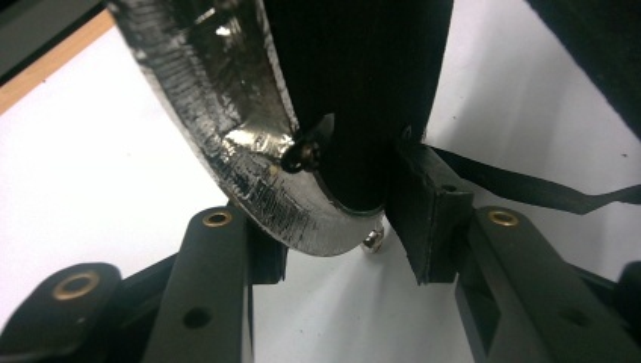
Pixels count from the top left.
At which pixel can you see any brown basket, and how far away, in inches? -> No brown basket in view, so I can't say.
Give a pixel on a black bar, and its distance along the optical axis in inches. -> (356, 114), 3.3 in
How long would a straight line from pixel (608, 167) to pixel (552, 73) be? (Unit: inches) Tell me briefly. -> The distance of pixel (608, 167) from pixel (552, 73) is about 2.4 in.
